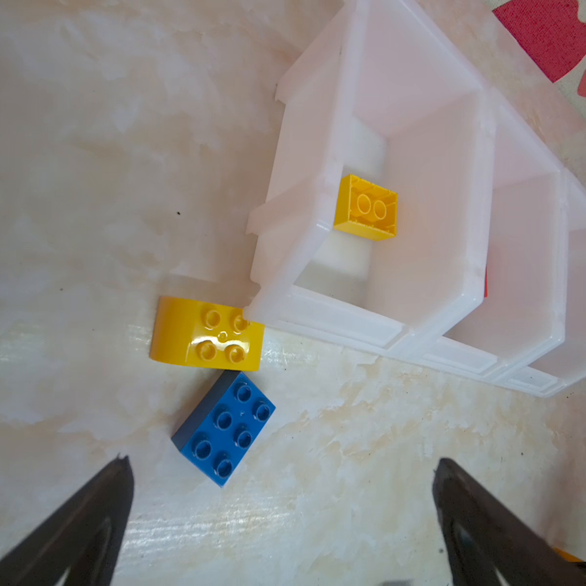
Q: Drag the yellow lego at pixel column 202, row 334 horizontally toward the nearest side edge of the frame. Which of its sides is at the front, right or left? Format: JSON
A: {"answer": "left"}
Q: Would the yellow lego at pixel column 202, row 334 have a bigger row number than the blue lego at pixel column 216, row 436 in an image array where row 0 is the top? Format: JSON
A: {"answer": "no"}
